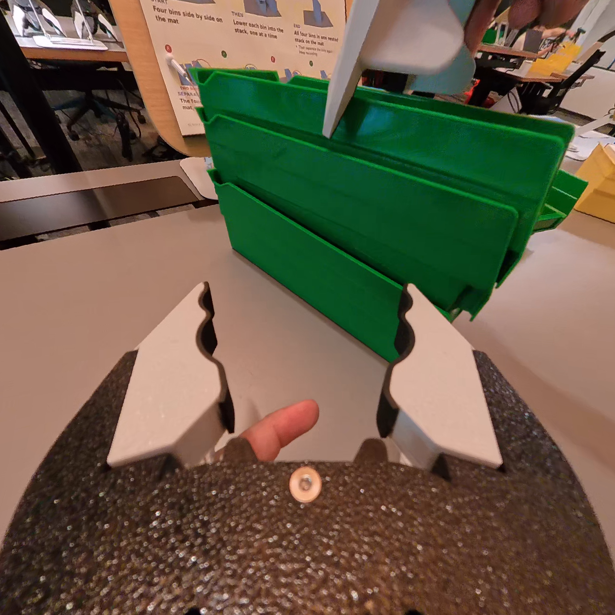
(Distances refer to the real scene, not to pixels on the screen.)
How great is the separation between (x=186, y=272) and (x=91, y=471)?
292 mm

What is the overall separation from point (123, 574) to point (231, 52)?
454mm

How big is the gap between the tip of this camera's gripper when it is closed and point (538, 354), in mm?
320

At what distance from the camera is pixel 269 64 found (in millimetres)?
344

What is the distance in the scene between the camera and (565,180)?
435 millimetres

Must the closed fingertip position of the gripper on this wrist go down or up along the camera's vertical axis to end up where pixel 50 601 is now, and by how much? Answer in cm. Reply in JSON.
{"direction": "down", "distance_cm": 5.9}

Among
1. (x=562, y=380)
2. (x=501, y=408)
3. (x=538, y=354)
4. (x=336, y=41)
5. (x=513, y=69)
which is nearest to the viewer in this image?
(x=501, y=408)

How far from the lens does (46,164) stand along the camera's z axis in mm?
1755

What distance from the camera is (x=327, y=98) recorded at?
0.518 feet

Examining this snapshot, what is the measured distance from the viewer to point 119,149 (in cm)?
201.7

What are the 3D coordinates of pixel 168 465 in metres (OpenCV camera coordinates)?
(-0.031, 0.035, 0.058)

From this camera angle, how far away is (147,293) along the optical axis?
290 mm

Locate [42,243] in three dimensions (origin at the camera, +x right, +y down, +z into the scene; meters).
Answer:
(-0.326, -0.078, 0.317)

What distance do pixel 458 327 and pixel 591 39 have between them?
281.45 inches

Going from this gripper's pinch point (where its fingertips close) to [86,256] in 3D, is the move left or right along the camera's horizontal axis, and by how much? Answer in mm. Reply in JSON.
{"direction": "left", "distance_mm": 269}

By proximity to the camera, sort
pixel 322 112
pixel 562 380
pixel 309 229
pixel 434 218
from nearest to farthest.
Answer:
pixel 434 218
pixel 322 112
pixel 309 229
pixel 562 380

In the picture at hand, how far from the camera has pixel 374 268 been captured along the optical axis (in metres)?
0.21

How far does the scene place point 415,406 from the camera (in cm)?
6.9

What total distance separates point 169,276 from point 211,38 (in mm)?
282

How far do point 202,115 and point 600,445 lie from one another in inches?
19.13

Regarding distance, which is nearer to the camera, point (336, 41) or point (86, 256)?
point (86, 256)

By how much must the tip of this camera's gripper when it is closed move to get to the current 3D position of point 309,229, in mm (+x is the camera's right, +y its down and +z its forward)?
(2, -56, 81)

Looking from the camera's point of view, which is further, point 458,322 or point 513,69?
point 513,69

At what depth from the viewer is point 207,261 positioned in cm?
33.5

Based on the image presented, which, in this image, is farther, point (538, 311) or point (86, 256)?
point (538, 311)

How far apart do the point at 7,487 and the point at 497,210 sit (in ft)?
1.12

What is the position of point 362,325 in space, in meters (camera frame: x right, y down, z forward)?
(0.054, 0.018, 0.257)
